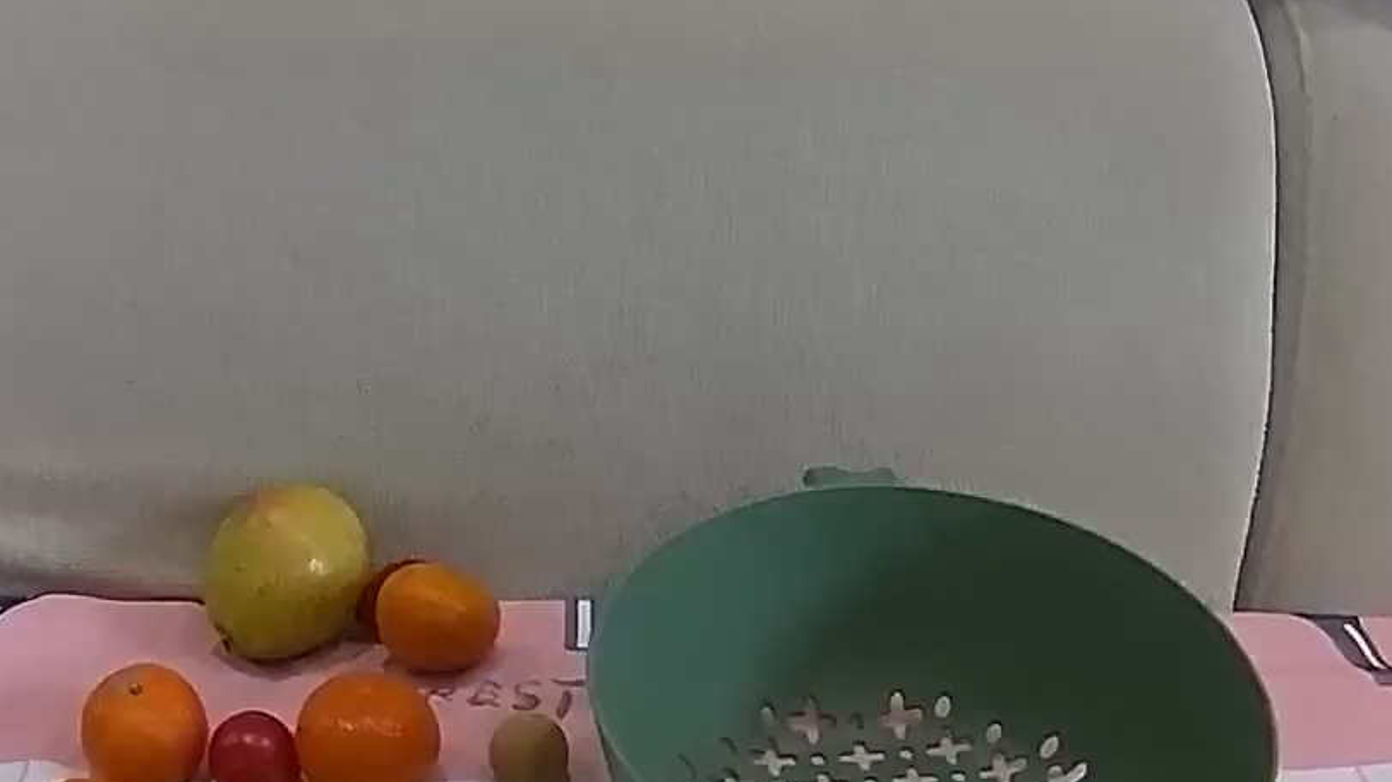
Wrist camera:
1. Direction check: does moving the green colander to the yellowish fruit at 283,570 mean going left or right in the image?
left
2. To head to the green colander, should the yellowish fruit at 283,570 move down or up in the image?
down
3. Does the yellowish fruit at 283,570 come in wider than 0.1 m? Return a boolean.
False
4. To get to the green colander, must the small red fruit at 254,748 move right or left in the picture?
right
